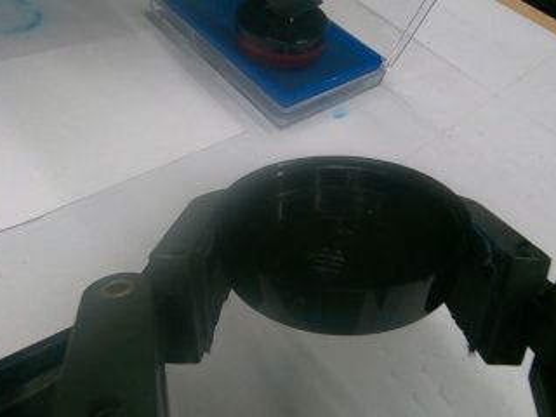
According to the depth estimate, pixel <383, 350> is 0.14 m from the camera.
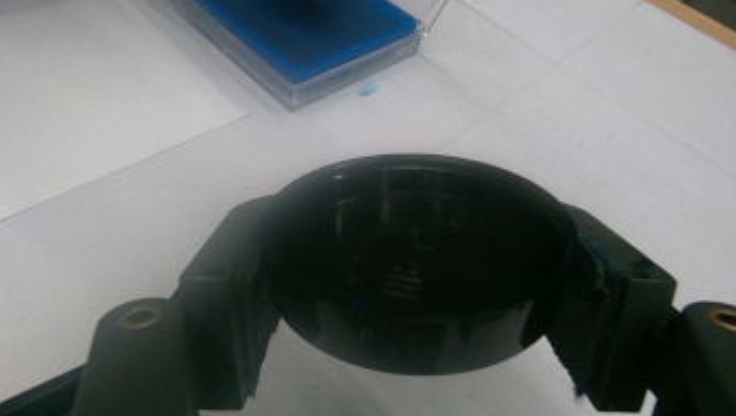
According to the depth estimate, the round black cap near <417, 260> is 0.11 m from the camera.
